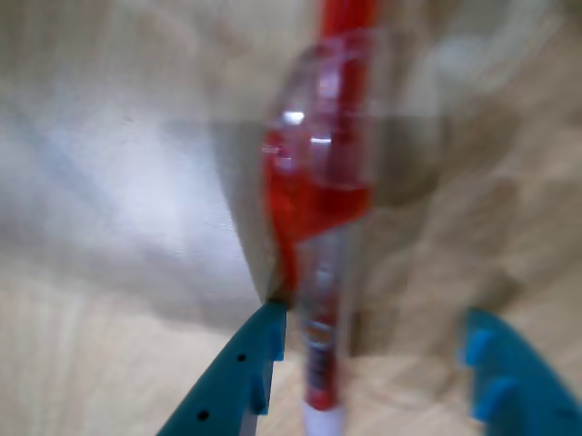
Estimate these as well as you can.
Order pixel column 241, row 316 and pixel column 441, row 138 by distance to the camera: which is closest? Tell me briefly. Pixel column 441, row 138 is nearer.
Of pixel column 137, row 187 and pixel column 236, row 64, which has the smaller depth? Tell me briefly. Should be pixel column 236, row 64.
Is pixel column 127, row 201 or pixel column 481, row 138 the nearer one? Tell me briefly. pixel column 481, row 138
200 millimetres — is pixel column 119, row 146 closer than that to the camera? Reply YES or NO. YES.
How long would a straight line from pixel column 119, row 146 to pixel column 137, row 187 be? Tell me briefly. The distance is about 16 millimetres.
